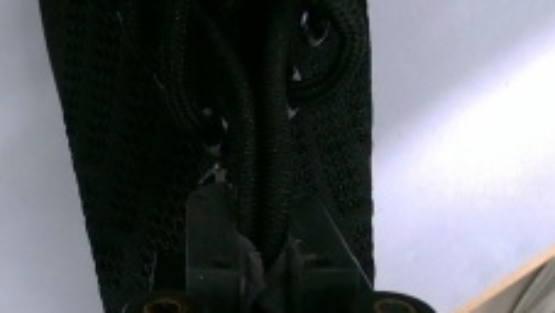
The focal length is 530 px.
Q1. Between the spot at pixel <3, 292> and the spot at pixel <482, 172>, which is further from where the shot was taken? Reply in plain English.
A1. The spot at pixel <482, 172> is farther.

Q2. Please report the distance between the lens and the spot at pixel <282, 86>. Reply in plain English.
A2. Looks like 4.5 inches.

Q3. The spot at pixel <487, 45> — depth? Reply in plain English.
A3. 8.7 inches.

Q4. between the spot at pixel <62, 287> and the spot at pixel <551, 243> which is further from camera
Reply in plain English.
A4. The spot at pixel <551, 243> is deeper.

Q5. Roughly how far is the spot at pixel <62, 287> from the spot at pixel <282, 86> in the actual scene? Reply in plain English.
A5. Straight line: 5.3 inches.

